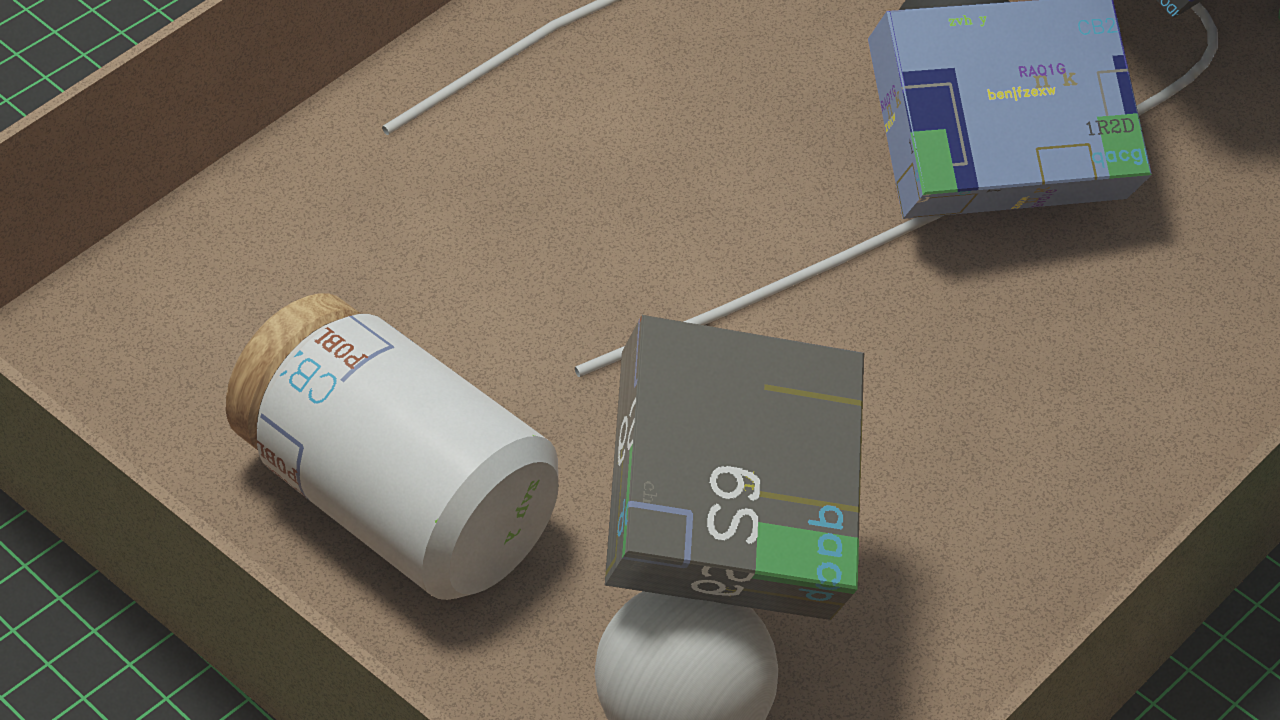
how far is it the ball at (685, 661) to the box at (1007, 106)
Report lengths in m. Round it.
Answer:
0.27
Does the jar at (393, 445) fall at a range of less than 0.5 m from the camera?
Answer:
no
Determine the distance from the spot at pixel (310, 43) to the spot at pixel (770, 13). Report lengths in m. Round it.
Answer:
0.19
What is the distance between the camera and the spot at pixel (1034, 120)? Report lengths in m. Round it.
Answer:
0.98
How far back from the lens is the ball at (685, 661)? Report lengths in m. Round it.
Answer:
0.82
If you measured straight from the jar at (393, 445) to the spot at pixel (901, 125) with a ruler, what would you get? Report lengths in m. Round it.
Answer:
0.23
